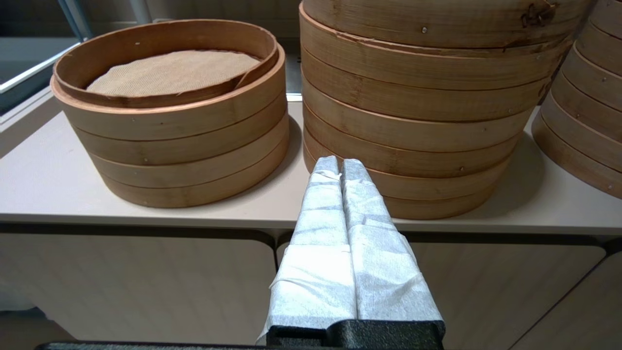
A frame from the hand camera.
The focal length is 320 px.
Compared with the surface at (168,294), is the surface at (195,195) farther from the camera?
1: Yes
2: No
2
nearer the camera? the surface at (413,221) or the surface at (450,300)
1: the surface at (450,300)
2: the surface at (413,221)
2
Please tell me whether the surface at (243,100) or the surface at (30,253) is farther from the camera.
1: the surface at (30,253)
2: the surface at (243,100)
1
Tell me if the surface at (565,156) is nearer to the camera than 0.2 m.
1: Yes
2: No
2
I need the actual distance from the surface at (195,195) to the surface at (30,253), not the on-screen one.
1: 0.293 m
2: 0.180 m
1
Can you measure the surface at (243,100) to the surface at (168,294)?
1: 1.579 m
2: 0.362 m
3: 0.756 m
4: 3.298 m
2
